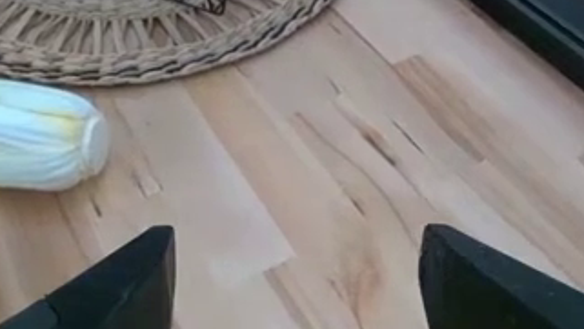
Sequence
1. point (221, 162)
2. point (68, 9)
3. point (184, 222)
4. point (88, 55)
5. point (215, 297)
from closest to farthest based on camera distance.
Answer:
point (215, 297) → point (184, 222) → point (221, 162) → point (88, 55) → point (68, 9)

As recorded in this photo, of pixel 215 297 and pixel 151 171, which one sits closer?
pixel 215 297

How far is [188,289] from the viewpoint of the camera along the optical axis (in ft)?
0.963

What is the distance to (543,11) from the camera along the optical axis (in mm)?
426

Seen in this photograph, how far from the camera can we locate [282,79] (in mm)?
392

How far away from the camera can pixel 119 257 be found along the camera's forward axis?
90mm

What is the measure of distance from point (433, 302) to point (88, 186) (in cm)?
26.6

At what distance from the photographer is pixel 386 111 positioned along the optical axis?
378 mm

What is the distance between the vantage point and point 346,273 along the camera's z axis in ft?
1.001

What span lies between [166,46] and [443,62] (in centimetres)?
18.9

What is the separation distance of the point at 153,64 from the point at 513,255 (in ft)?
0.806

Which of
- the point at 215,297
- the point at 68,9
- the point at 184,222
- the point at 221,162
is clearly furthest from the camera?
the point at 68,9

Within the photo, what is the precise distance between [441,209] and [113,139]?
7.64 inches

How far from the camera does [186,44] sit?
0.400 m

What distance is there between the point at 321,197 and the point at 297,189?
14 mm

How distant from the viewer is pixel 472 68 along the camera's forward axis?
408 millimetres

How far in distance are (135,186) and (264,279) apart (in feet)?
0.302

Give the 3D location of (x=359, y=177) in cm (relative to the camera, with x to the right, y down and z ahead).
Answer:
(3.8, 0.7, 34.5)

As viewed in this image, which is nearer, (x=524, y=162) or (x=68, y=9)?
(x=524, y=162)

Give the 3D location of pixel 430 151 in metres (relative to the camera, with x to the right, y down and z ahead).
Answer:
(0.082, -0.008, 0.360)

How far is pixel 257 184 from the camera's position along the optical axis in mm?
337

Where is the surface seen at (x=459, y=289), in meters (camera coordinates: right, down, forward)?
(0.025, 0.019, 0.091)

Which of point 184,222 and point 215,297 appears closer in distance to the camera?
point 215,297
